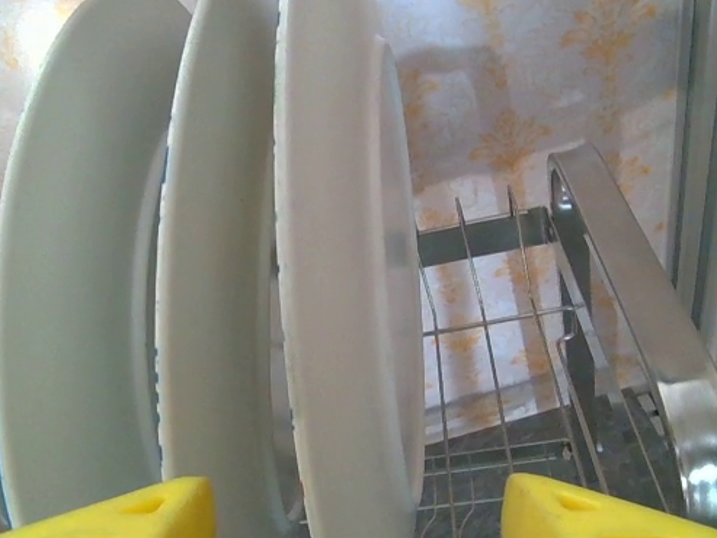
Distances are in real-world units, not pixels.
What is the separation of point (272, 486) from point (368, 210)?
80 millimetres

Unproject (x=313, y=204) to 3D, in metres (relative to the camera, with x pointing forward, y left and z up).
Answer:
(0.109, 0.009, 0.012)

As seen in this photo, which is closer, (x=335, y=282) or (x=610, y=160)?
(x=335, y=282)

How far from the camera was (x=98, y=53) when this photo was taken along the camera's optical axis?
0.505 ft

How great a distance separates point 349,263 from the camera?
0.401ft

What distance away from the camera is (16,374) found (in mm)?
120

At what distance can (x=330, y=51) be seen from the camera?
0.126 metres

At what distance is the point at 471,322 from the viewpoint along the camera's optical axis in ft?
1.749

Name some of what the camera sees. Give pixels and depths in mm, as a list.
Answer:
- dish rack (642, 338): 194 mm
- end plate (338, 234): 118 mm

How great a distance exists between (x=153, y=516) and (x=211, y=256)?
63 millimetres

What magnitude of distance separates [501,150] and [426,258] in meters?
0.113

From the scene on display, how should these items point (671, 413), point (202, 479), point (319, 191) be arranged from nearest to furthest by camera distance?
point (202, 479), point (319, 191), point (671, 413)

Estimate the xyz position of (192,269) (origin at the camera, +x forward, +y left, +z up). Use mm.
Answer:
(118, 35, 0)

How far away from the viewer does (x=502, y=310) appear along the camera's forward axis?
1.732 feet

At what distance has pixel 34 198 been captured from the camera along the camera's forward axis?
0.418 feet

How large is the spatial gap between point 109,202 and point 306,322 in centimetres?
7.9

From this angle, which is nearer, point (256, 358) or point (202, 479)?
point (202, 479)

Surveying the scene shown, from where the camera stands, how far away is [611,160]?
435 mm
